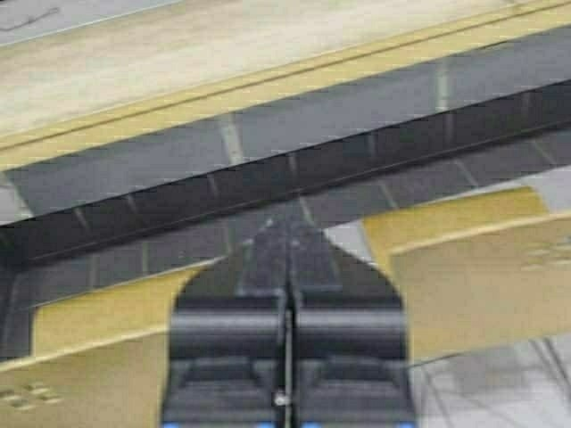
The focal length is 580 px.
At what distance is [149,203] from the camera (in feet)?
6.051

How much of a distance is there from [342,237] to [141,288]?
0.700 metres

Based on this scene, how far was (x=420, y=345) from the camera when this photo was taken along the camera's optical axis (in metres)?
0.915

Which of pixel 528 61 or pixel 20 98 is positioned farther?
pixel 528 61

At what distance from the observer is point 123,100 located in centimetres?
121.2

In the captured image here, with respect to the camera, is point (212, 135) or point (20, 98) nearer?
point (20, 98)

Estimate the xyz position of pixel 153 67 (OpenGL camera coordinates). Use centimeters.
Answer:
(-35.1, 30.2, -130.7)

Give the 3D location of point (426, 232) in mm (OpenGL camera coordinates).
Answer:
(234, -64, -1157)

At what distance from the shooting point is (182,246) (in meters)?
1.832

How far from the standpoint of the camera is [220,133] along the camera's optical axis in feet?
5.711

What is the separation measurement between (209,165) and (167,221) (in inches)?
9.96

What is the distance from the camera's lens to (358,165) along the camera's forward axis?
1901mm

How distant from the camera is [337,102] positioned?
175.1 cm

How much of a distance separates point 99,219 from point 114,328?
794 millimetres

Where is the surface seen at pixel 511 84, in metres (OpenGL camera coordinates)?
(0.642, 0.369, -1.829)

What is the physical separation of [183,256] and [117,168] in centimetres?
33.6

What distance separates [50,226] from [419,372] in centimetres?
121.9

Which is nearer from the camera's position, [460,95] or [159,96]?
[159,96]

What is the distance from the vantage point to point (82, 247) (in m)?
1.881

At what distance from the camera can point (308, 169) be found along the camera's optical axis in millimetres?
1876

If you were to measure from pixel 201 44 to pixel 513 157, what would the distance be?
3.570 ft
